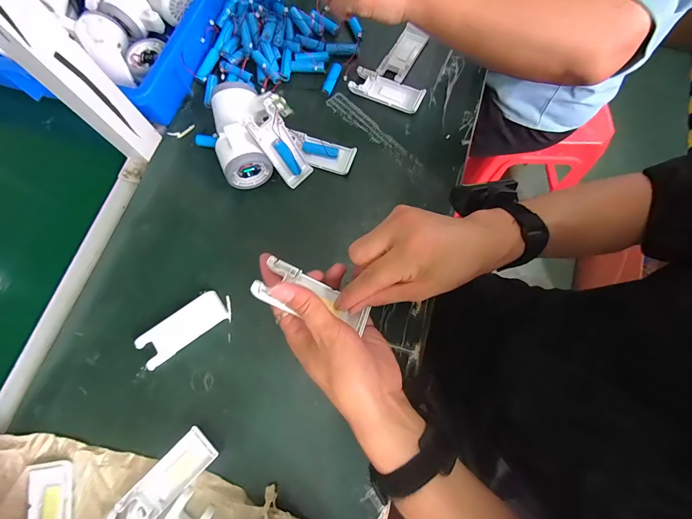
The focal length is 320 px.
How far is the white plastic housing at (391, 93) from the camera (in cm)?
45.0
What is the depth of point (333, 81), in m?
0.448
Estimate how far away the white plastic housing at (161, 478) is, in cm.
32.3
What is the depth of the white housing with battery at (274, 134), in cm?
38.5
